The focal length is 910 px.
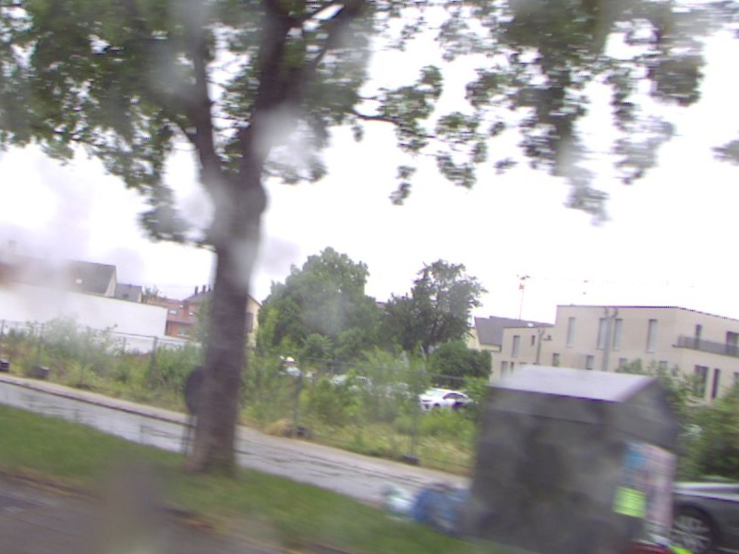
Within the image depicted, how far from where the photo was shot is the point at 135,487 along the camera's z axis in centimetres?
748

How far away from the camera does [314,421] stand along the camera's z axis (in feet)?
75.0

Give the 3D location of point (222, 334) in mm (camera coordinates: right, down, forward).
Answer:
(-1502, 562, 9141)

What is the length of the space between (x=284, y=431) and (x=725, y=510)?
1187cm

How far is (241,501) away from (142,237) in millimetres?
2907

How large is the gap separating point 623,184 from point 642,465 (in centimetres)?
234

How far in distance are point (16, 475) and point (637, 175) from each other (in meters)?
5.84

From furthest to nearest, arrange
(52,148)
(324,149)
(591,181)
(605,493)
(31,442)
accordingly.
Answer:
(52,148) > (324,149) > (31,442) > (591,181) > (605,493)

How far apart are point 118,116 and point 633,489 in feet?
20.7

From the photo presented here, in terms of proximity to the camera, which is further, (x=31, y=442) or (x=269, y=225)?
(x=31, y=442)

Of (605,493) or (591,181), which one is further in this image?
(591,181)

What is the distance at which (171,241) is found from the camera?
8.89m

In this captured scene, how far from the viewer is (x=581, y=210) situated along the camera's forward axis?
8.78m

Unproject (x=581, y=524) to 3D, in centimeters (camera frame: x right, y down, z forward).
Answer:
(169, 195, 774)

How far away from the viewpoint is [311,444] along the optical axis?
21416mm

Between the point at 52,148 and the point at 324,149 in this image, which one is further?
the point at 52,148

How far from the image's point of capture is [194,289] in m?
9.10

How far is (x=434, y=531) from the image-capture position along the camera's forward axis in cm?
795

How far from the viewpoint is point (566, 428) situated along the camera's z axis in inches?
317

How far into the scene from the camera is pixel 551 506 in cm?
791

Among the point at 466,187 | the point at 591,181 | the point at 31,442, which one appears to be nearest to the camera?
the point at 591,181

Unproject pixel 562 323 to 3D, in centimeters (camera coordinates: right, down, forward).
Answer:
(1552, 381, 7952)

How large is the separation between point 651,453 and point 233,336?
3.98 metres
